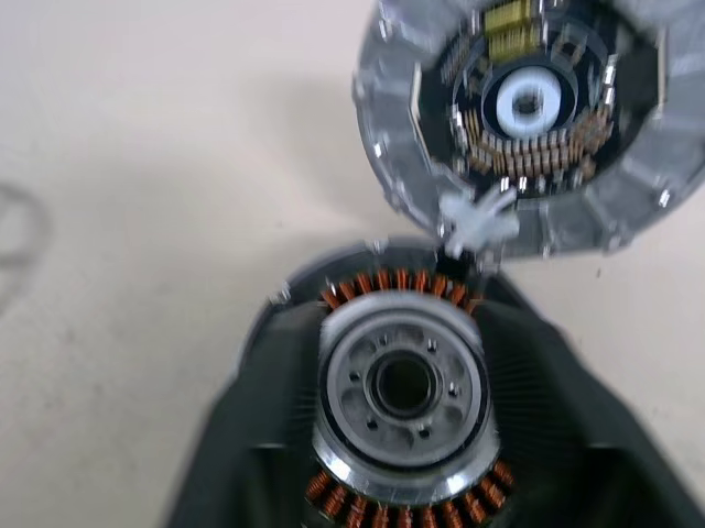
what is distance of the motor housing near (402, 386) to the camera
~120 millimetres

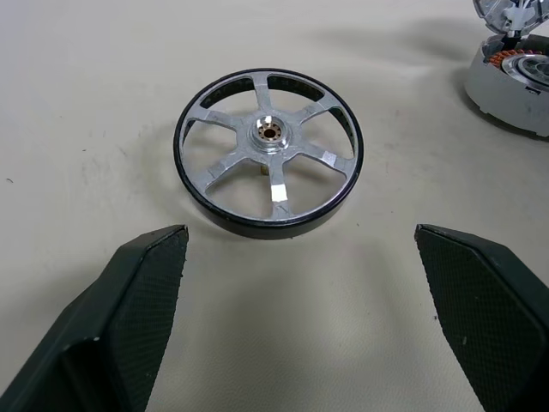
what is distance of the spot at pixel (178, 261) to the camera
~93 millimetres

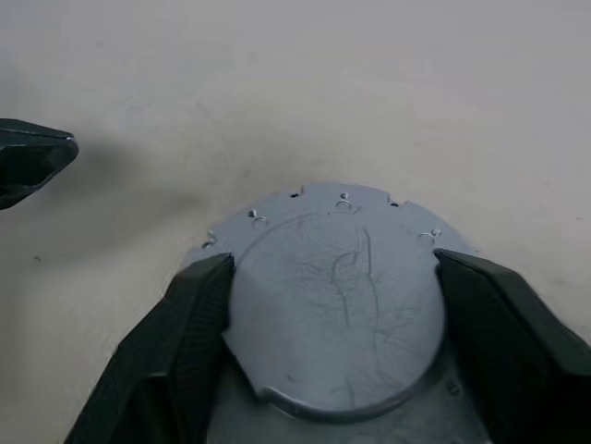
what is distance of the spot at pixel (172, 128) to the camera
~187 millimetres

